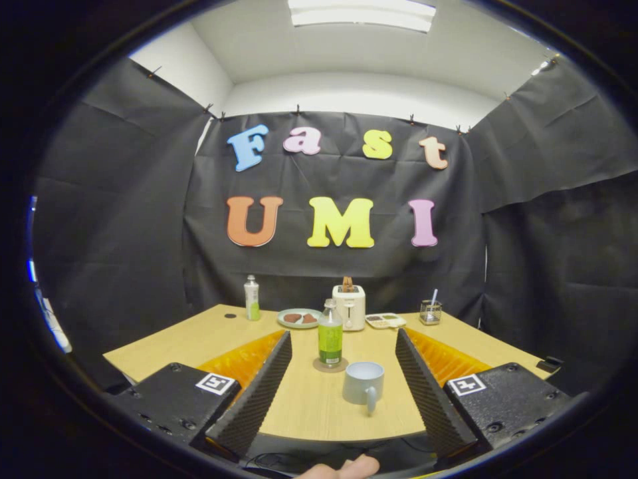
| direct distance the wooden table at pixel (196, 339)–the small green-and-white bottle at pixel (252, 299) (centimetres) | 32.5 |
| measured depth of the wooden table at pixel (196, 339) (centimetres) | 53.9 |
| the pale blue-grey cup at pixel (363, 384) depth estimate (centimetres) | 29.5 |
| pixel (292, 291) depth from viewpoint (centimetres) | 106.5 |
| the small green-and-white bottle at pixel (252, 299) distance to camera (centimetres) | 81.8 |
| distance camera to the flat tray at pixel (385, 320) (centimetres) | 79.5 |
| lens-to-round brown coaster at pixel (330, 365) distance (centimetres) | 46.3 |
